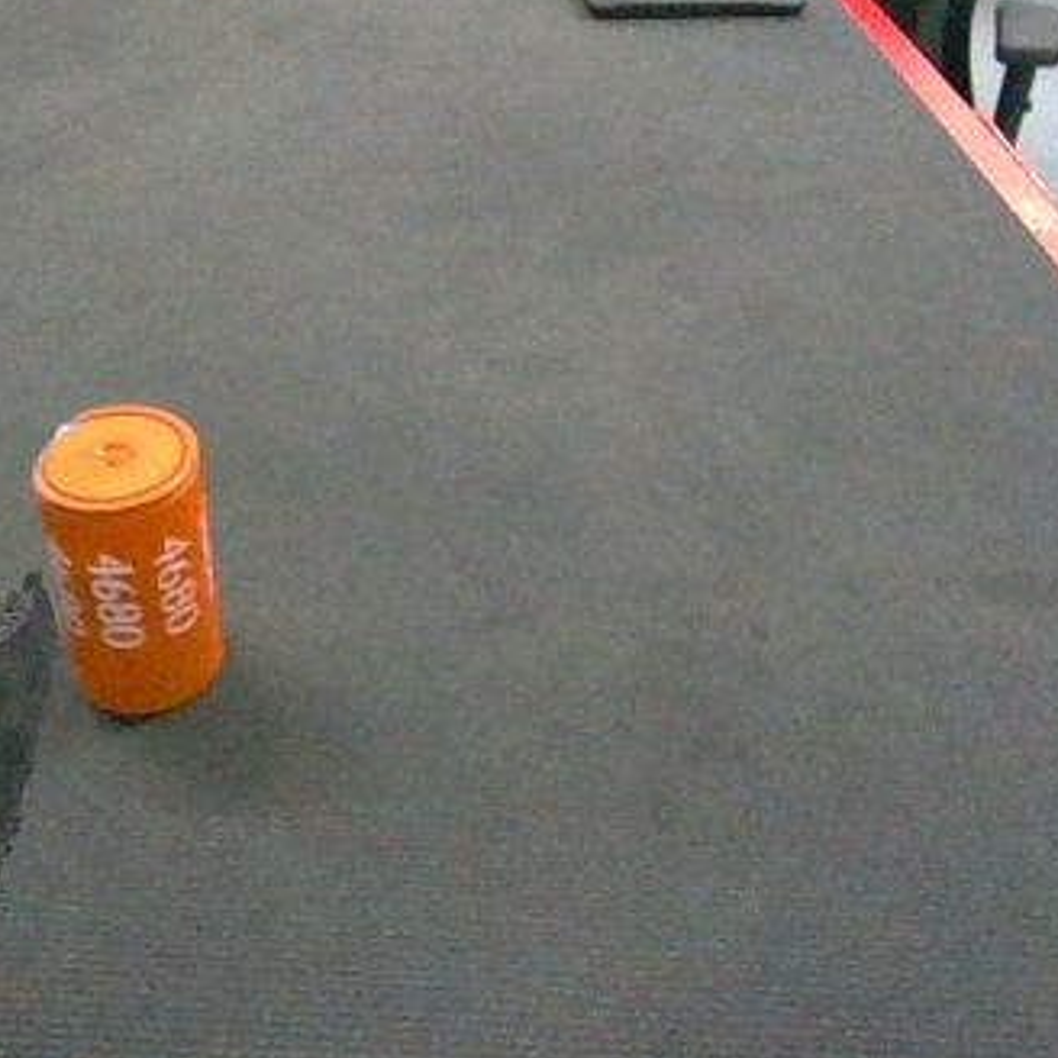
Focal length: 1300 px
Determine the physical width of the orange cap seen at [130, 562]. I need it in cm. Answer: 4.3 centimeters.
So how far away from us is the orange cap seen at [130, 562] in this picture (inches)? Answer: 13.5 inches.
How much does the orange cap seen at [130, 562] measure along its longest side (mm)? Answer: 91 millimeters.
